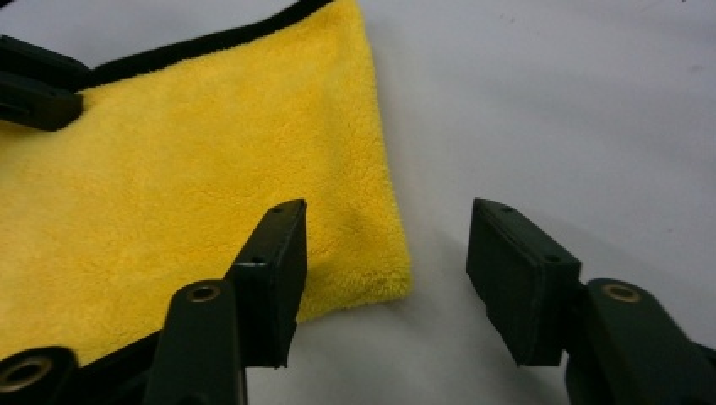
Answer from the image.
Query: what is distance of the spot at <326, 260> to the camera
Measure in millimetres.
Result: approx. 111 millimetres
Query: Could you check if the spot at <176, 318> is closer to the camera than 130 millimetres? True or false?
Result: true
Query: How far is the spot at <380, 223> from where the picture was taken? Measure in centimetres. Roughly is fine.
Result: approx. 11 centimetres
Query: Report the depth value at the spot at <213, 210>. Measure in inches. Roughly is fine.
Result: approx. 6 inches
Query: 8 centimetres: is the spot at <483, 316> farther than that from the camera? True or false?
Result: true
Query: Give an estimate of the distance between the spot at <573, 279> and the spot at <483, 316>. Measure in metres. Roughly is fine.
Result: approx. 0.05 metres
